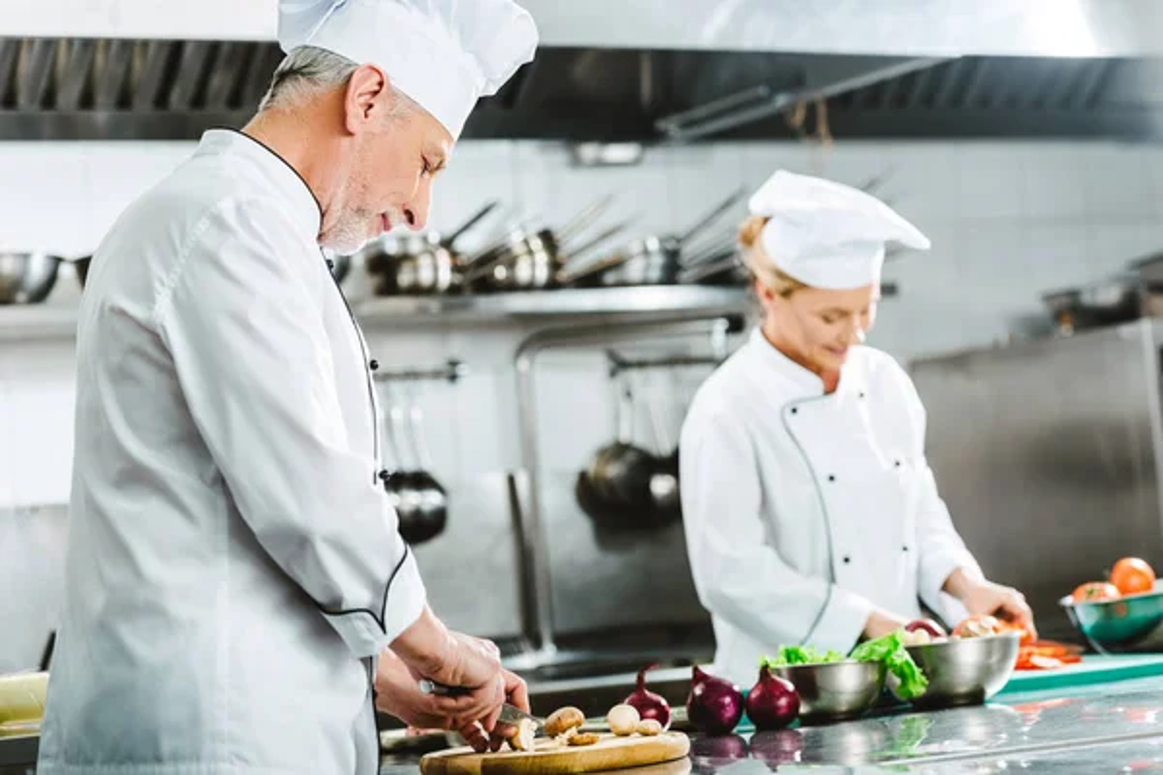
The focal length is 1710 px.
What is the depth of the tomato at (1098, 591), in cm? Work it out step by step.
Edge pixels: (1069, 595), (1120, 592)
True size ≈ 8.3 cm
Apparent size = √((1120 − 1069)² + (595 − 592)²) = 51 px
Depth = focal length × true size ÷ apparent size = 1710 × 8.3 ÷ 51 = 278.3 cm
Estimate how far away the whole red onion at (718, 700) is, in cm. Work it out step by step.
Edge pixels: (715, 675), (715, 736)
True size ≈ 7.8 cm
Apparent size = 736 − 675 = 61 px
Depth = focal length × true size ÷ apparent size = 1710 × 7.8 ÷ 61 = 218.7 cm
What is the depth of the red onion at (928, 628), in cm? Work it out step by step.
Edge pixels: (905, 625), (947, 634)
True size ≈ 6.0 cm
Apparent size = √((947 − 905)² + (634 − 625)²) = 43 px
Depth = focal length × true size ÷ apparent size = 1710 × 6.0 ÷ 43 = 238.6 cm
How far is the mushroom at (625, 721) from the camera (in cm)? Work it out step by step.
Edge pixels: (606, 719), (640, 719)
True size ≈ 3.8 cm
Apparent size = 640 − 606 = 34 px
Depth = focal length × true size ÷ apparent size = 1710 × 3.8 ÷ 34 = 191.1 cm
